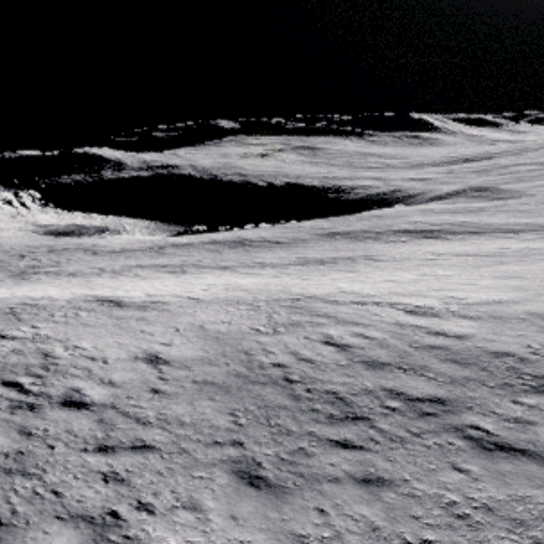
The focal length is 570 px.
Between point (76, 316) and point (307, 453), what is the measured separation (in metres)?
12.6

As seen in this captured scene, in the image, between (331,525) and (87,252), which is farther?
(87,252)

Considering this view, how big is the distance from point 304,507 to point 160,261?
4085cm

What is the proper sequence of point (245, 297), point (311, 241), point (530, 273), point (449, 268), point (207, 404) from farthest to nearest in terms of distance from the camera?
point (311, 241) > point (449, 268) > point (530, 273) > point (245, 297) > point (207, 404)

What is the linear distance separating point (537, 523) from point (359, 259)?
3377 cm

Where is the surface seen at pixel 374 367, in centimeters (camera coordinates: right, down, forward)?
(228, 225, 1415)

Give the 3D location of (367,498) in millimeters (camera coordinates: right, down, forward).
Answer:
(1322, 3354, 8919)

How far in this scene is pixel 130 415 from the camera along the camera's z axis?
1162 cm

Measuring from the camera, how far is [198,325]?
60.2 feet

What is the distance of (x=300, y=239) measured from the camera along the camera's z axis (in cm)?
5677

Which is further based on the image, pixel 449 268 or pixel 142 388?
pixel 449 268

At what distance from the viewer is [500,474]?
957 cm

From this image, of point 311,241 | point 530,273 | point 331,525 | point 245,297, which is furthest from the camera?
point 311,241

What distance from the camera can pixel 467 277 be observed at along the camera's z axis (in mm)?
27293

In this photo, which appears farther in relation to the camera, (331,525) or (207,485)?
(207,485)

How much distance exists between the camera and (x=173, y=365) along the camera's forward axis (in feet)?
47.5

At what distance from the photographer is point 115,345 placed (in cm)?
1619

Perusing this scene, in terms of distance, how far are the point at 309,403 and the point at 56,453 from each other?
5136 mm

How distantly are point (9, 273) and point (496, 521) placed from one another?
44855mm

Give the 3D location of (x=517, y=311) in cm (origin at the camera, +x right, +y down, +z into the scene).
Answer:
(718, 119, 1877)

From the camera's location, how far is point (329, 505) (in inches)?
344

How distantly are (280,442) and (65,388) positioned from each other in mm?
5559

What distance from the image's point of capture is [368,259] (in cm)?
4149
